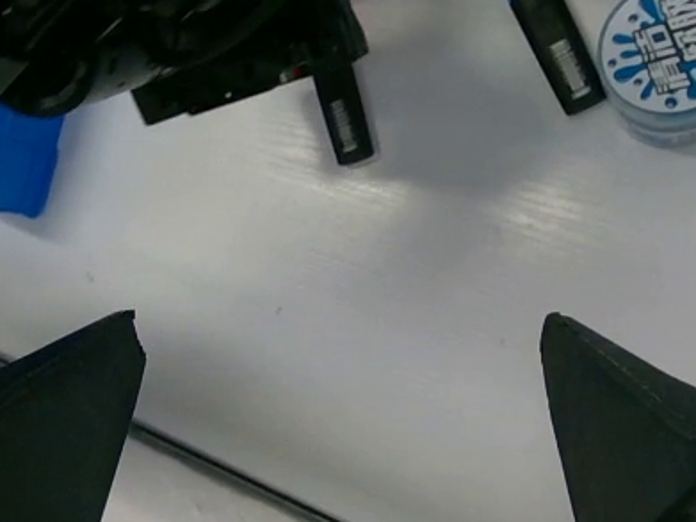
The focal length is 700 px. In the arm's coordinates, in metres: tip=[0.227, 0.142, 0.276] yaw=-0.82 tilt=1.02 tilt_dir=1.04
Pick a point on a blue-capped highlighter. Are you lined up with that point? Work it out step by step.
Blue-capped highlighter: pixel (538, 4)
Spot straight below the gripper: (555, 313)
Gap right in the image: about -0.002 m
Gap up in the image: about 0.169 m
Image right, in the arm's axes = (cos(yaw), sin(yaw)) = (cos(-0.82), sin(-0.82)) = (0.682, -0.731)
Image up, in the arm's axes = (-sin(yaw), cos(yaw)) = (0.731, 0.682)
Move = gap right * image right + gap up * image up = -0.002 * (0.682, -0.731) + 0.169 * (0.731, 0.682) = (0.122, 0.117) m
New position = tip + move = (0.227, 0.142) + (0.122, 0.117) = (0.349, 0.259) m
Distance to move = sqrt(0.122^2 + 0.117^2) = 0.169 m
Lined up (within 0.02 m)? 0.169 >= 0.02, so no
